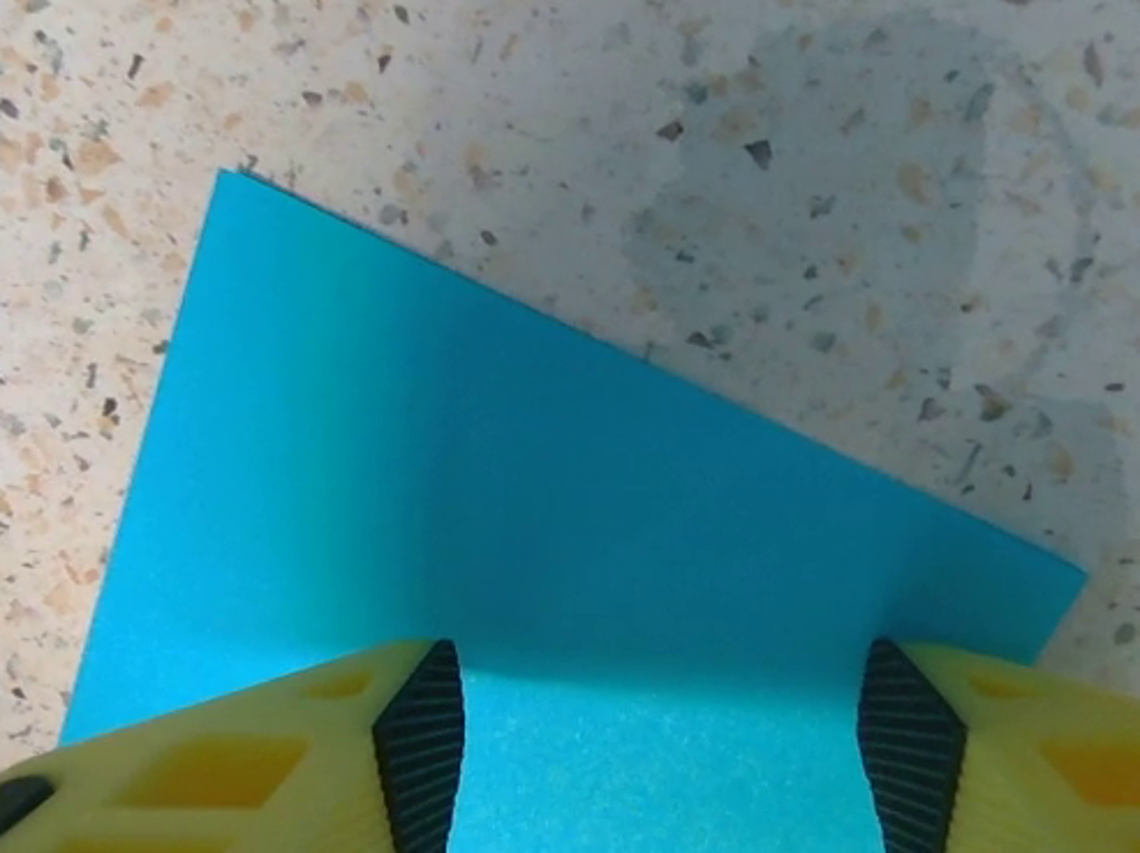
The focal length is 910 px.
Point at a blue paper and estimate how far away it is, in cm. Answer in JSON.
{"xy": [389, 454], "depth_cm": 9.7}
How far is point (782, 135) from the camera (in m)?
0.083
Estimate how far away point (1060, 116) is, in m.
0.079
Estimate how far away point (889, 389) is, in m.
0.087
